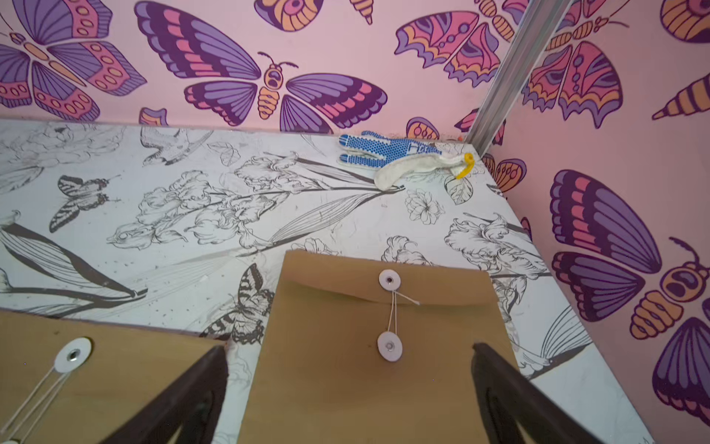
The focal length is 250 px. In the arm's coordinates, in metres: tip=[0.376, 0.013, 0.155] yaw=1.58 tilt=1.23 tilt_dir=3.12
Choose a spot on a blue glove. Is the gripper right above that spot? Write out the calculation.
Blue glove: pixel (383, 150)
Where the gripper would land: (335, 418)
Gap right in the image ≈ 0.063 m
Gap up in the image ≈ 0.329 m
Image right, in the arm's axes = (cos(yaw), sin(yaw)) = (cos(1.58), sin(1.58)) = (-0.009, 1.000)
Image up, in the arm's axes = (-sin(yaw), cos(yaw)) = (-1.000, -0.009)
Move = gap right × image right + gap up × image up = 0.063 × (-0.009, 1.000) + 0.329 × (-1.000, -0.009) = (-0.330, 0.060) m
New position = tip + move = (0.376, 0.013) + (-0.330, 0.060) = (0.046, 0.073) m
Distance to move = √((-0.330)² + 0.060²) = 0.335 m
Lined up (within 0.02 m)? 0.335 ≥ 0.02, so no
